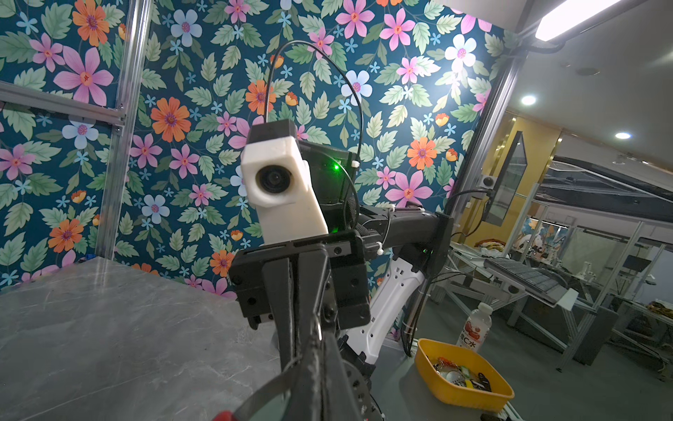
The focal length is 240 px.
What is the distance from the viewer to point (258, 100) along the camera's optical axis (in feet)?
2.275

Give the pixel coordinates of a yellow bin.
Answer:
[463,379]

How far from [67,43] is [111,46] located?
0.111 meters

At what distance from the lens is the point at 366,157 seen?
0.716m

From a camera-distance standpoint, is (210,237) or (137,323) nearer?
(137,323)

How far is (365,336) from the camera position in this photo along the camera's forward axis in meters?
0.457

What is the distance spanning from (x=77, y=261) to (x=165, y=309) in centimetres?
33.9

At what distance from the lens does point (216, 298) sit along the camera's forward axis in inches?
28.07

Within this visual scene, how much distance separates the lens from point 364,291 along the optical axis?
193mm

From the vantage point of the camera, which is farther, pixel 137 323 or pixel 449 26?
pixel 449 26

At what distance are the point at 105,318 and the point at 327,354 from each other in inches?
27.07

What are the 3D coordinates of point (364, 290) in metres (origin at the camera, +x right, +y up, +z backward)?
(0.034, -0.059, -0.193)

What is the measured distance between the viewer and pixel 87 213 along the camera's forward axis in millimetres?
683

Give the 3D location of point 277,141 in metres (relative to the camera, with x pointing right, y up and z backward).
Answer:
(-0.027, 0.038, -0.136)

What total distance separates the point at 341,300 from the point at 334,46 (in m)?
0.694

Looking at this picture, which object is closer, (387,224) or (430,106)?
(387,224)

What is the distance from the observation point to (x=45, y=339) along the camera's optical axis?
445mm

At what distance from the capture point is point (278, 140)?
136 mm
